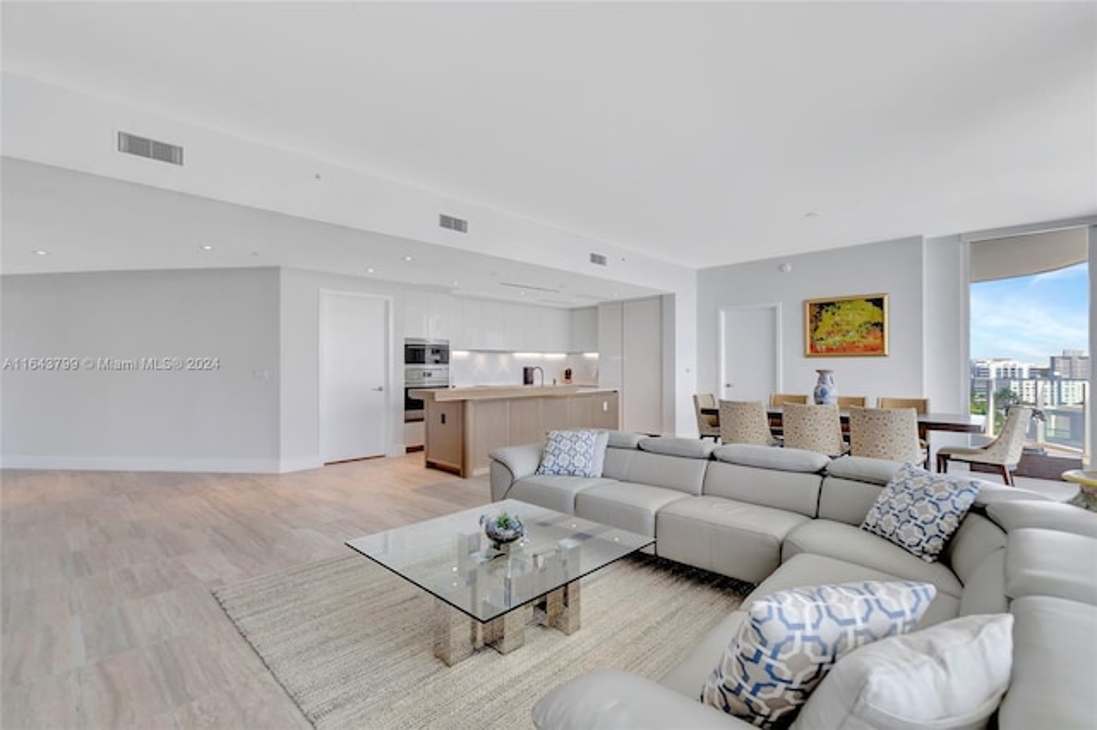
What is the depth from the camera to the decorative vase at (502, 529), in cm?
234.8
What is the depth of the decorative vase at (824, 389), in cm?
477.9
